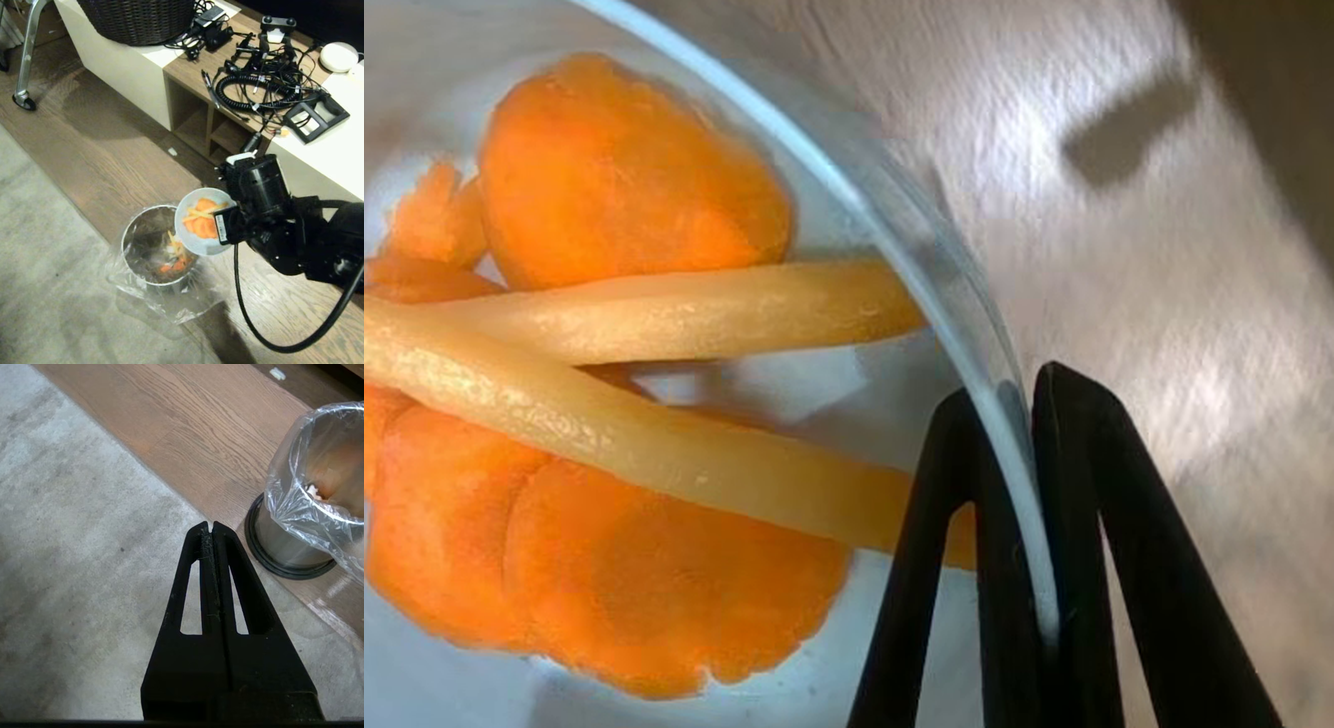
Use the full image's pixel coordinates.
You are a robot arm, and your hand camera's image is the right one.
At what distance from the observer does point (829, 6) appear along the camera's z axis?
586mm

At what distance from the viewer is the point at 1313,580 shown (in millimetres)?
577

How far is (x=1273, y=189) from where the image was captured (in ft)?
1.857

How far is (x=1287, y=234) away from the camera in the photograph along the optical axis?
1.859 ft

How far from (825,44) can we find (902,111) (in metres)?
0.052

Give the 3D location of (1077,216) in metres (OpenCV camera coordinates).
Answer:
(0.122, -0.078, 0.577)

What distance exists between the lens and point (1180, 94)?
0.568 meters

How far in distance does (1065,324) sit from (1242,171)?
0.124 metres

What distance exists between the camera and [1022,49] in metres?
0.577

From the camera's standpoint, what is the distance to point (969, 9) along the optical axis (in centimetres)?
57.9

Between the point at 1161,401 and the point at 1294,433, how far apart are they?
7.7cm

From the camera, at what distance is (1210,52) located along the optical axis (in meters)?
0.566

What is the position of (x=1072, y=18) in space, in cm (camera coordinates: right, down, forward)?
(11.8, -18.0, 57.2)

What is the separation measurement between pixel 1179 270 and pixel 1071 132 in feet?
0.308

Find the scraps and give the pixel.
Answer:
[599, 580]
